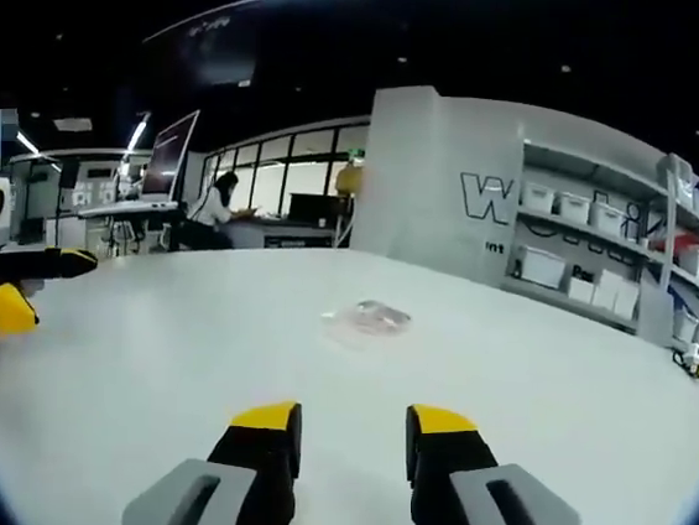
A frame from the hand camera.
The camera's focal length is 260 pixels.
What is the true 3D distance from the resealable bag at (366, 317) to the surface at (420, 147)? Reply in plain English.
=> The distance separating the resealable bag at (366, 317) and the surface at (420, 147) is roughly 269 cm.
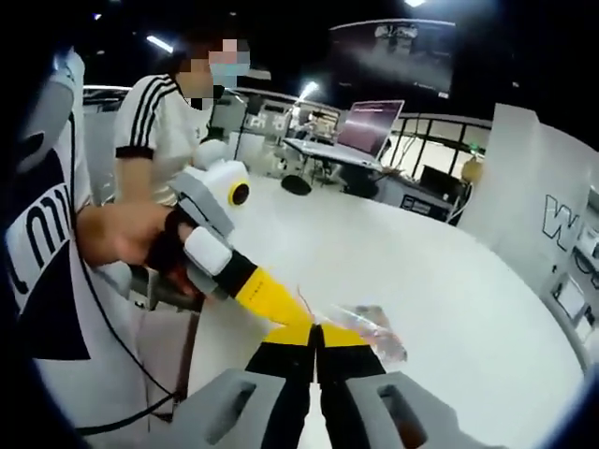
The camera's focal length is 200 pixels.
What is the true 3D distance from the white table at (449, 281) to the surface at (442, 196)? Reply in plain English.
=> The distance separating the white table at (449, 281) and the surface at (442, 196) is roughly 259 cm.
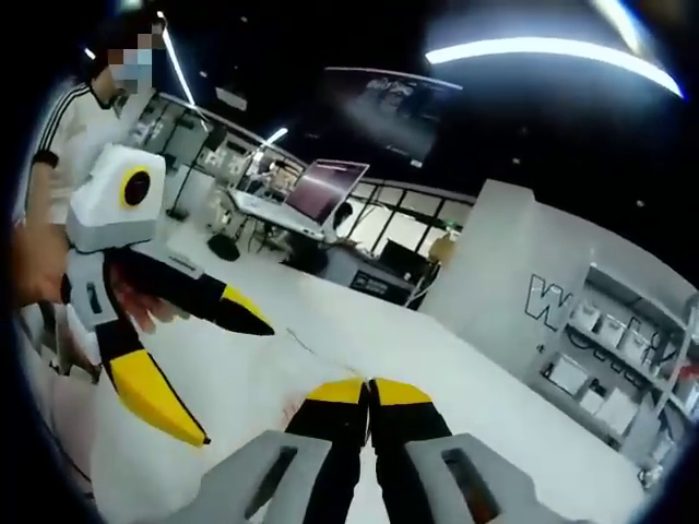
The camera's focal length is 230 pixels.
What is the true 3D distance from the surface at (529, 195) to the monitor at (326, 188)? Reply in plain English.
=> The distance separating the surface at (529, 195) and the monitor at (326, 188) is roughly 297 cm.
